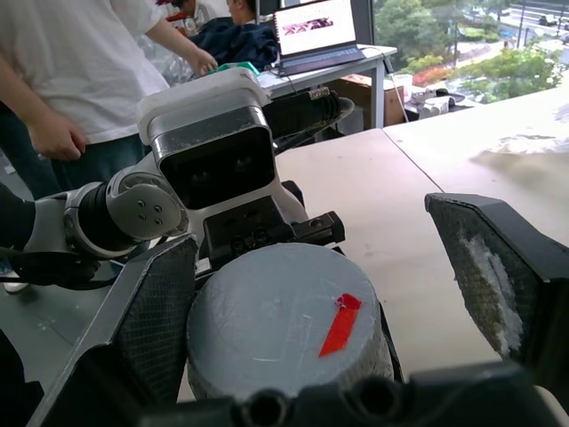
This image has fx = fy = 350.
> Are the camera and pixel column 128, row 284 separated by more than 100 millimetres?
No.
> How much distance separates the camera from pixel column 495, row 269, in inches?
2.7 inches.
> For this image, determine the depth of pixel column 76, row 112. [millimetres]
852 millimetres.
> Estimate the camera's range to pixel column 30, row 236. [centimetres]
26.3 centimetres.
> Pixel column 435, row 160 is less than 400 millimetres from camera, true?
No.
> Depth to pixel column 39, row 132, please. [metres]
0.780 metres.
